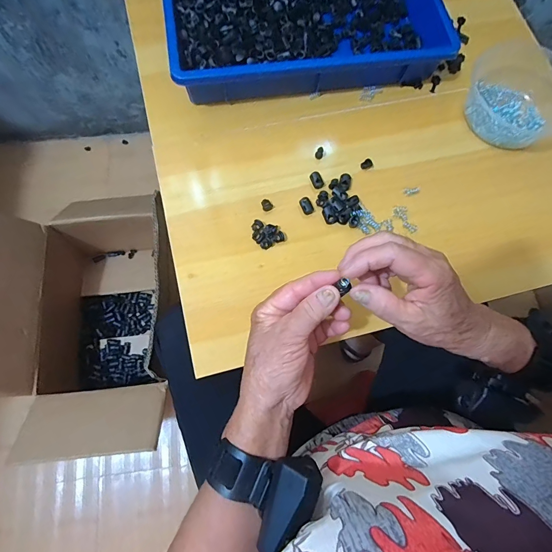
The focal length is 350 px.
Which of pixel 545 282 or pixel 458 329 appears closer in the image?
pixel 458 329

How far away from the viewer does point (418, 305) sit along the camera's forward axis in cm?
27.4

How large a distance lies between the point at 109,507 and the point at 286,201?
30.75 inches

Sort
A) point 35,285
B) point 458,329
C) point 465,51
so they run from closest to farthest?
point 458,329 → point 465,51 → point 35,285

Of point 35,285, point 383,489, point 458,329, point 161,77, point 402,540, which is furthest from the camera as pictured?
point 35,285

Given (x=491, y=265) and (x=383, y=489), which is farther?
(x=491, y=265)

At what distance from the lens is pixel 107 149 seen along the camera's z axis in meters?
1.031

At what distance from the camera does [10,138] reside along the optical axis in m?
1.003

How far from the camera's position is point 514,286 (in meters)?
0.422

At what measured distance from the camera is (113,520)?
0.755 metres

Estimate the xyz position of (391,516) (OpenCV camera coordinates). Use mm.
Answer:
(67, 138, 200)

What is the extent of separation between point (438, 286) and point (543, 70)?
1.573 feet

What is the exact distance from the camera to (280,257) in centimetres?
40.6

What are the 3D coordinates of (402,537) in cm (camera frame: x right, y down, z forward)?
(6.8, 14.1, 18.7)

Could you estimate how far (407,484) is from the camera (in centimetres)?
23.3

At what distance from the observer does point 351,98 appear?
19.36 inches

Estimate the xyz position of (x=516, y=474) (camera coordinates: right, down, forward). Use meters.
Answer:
(0.141, 0.116, 0.203)

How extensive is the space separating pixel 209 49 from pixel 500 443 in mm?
512

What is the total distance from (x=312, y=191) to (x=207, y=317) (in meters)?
0.203

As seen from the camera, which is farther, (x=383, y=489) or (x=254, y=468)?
(x=254, y=468)

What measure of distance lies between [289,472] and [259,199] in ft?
0.987

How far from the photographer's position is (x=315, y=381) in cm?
82.2

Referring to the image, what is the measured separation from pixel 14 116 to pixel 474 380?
3.869ft
